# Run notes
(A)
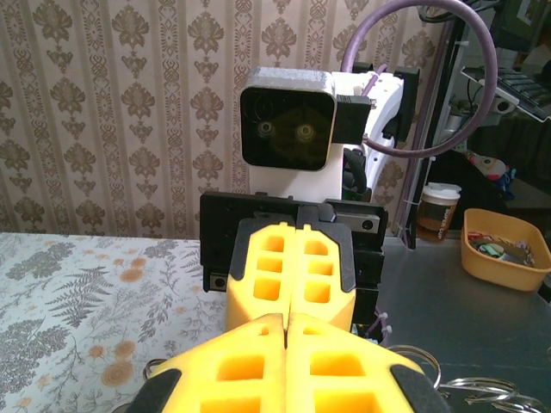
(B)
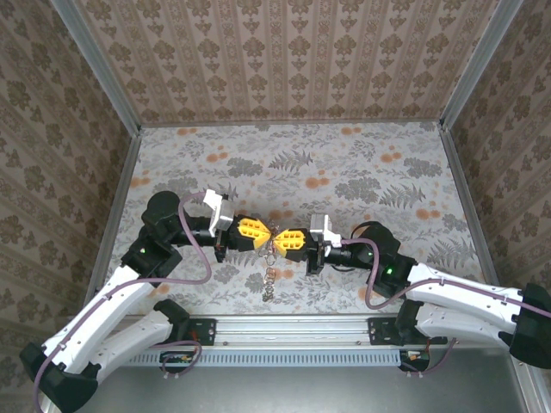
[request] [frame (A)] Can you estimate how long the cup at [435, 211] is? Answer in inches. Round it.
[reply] 5 inches
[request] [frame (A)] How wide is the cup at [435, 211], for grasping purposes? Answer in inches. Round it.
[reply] 3 inches
